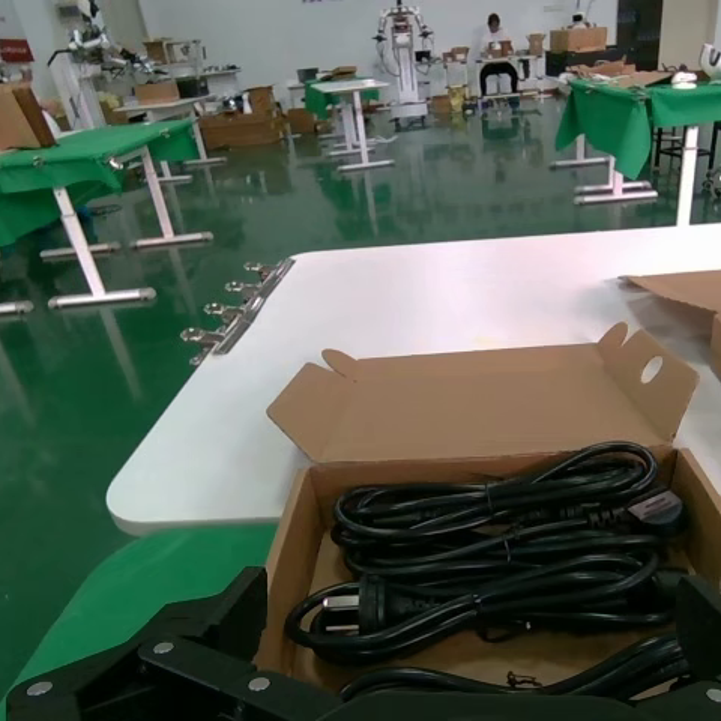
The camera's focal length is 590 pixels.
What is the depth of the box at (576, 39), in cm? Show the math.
Physical size ≈ 50.3 cm
Endpoints: (550, 39), (607, 39)
Size in the image = 607 − 550 = 57 px
Depth = focal length × physical size / size in the image = 590 × 50.3 / 57 = 520.6 cm
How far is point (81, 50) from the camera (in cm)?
506.0
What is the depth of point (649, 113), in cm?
290.1
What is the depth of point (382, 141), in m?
6.28
